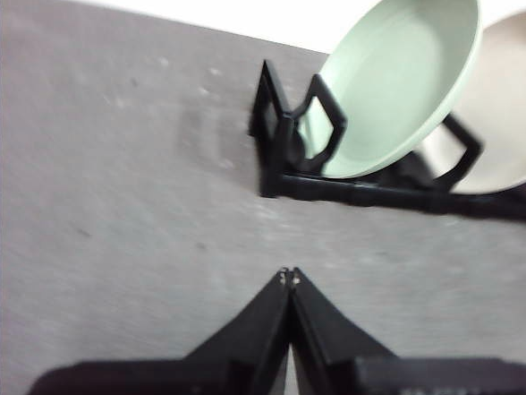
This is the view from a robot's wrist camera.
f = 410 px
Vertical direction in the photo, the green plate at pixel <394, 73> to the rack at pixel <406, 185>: down.
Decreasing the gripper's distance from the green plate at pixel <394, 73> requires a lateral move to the right.
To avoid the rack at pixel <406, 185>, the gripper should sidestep left.
